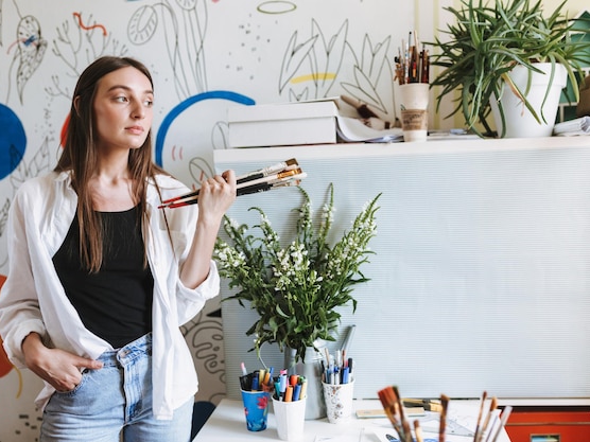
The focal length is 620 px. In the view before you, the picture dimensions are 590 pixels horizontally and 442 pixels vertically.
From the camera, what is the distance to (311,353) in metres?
1.46

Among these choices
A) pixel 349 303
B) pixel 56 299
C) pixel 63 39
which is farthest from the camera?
pixel 63 39

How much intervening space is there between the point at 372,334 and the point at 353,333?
49mm

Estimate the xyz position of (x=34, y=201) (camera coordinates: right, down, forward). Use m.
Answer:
(-0.57, -0.04, 1.35)

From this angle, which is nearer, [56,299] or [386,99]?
[56,299]

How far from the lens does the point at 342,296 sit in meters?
1.48

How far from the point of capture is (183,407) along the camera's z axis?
143cm

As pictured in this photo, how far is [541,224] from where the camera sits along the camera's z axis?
1473 millimetres

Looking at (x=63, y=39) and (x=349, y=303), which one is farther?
(x=63, y=39)

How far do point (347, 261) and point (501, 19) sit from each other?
0.67 meters

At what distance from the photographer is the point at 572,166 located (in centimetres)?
145

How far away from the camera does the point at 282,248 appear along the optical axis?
157 cm

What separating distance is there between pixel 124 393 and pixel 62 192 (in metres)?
0.46

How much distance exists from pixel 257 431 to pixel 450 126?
100 cm

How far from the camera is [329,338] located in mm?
1466

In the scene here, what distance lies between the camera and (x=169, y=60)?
6.22 ft

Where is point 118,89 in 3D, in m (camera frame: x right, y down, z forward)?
(-0.39, -0.29, 1.36)

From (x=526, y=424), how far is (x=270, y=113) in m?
1.01

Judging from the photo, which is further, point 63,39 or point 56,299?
point 63,39

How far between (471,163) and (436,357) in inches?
19.2

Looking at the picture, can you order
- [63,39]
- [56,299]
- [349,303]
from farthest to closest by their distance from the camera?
[63,39] → [349,303] → [56,299]

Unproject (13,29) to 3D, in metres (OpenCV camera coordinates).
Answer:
(-0.89, -0.61, 1.96)

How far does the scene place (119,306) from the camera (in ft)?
4.45
